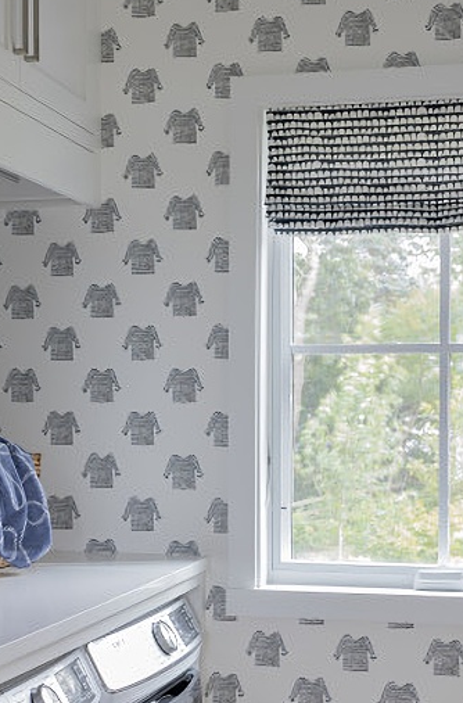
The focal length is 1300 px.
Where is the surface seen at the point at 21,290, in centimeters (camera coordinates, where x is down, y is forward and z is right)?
(-13, 287, -46)

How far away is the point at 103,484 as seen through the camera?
2.81 meters

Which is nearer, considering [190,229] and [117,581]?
[117,581]

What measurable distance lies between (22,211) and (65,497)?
2.07 feet

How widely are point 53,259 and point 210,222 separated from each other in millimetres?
356

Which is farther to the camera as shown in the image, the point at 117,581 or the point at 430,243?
the point at 430,243

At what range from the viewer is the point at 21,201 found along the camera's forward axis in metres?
2.76

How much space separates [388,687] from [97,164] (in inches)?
49.8

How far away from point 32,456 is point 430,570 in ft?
2.81

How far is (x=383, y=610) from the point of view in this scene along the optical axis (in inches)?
104

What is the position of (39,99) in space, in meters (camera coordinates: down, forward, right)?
(-0.47, 2.48, -0.36)

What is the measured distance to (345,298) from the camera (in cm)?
281

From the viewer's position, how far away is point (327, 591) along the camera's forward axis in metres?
2.67

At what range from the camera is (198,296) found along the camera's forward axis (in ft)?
9.15

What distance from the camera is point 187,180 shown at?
2807mm

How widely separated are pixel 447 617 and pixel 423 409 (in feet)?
1.45

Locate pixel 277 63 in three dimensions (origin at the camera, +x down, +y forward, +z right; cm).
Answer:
(-60, 277, 10)

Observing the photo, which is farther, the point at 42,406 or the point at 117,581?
the point at 42,406

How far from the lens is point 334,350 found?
2800 mm

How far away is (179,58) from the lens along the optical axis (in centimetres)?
283

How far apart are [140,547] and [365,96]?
3.45 ft
